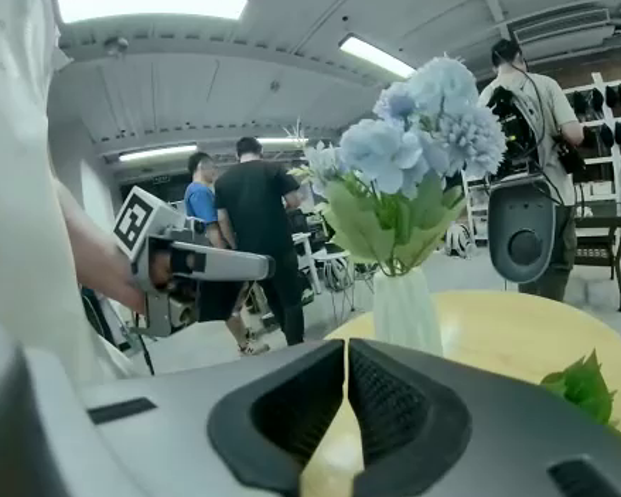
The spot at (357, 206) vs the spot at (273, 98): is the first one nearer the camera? yes
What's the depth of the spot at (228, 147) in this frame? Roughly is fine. around 4.3 metres
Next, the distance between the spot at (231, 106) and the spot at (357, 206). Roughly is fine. around 3.7 metres
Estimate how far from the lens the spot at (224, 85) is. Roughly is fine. around 2.3 metres
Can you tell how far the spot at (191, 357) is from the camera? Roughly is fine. around 1.9 metres
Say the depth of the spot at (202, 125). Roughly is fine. around 3.3 metres
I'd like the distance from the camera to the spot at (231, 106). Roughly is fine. around 2.9 metres
